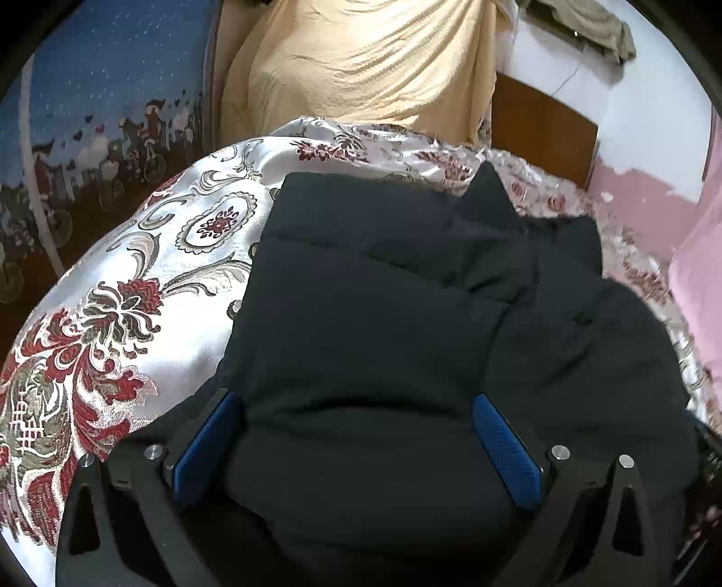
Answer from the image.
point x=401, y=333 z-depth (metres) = 0.112
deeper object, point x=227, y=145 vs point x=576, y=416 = point x=227, y=145
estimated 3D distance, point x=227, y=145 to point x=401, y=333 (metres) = 1.214
